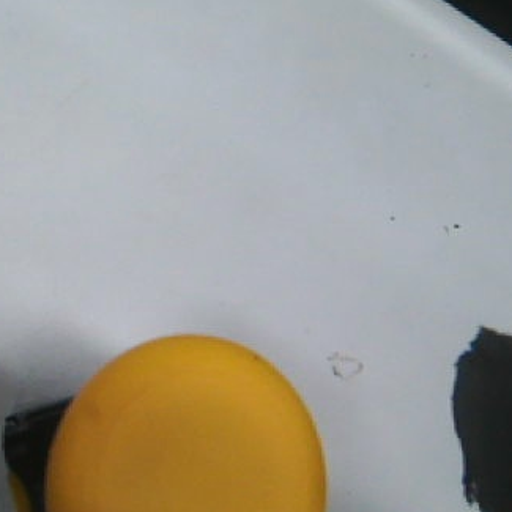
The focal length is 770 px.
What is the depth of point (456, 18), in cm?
23.8
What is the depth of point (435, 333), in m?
0.207
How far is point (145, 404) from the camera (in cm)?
10.4
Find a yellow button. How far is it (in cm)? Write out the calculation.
Position in the image: (186, 476)
Endpoints: (48, 481), (323, 481)
Size in pixels = 323 - 48 = 275 px
True size ≈ 3.8 cm
Distance = focal length × true size / size in pixels = 770 × 3.8 / 275 = 10.6 cm
